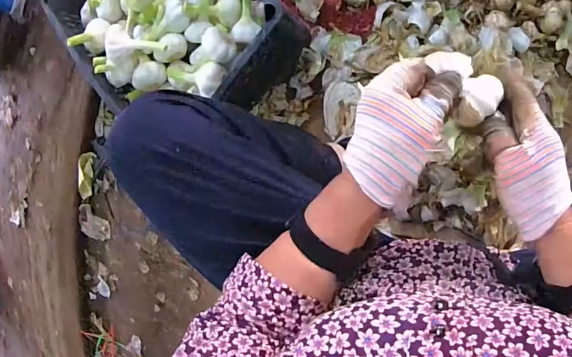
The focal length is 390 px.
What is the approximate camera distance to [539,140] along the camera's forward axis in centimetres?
27.2

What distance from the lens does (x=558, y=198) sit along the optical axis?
0.273m

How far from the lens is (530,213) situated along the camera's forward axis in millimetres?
285

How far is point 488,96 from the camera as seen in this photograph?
305 millimetres

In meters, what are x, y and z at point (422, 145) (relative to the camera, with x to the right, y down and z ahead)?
(0.106, -0.025, 0.291)

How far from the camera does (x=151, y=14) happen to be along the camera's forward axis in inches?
22.21

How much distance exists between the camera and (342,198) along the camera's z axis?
31.7 cm

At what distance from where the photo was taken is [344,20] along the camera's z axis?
67.9cm

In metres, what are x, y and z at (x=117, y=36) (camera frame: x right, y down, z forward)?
(-0.275, -0.197, 0.539)

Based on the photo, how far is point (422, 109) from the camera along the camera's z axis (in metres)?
0.290

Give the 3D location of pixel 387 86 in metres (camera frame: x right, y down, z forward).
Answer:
(0.080, -0.073, 0.298)

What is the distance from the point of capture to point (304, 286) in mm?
332
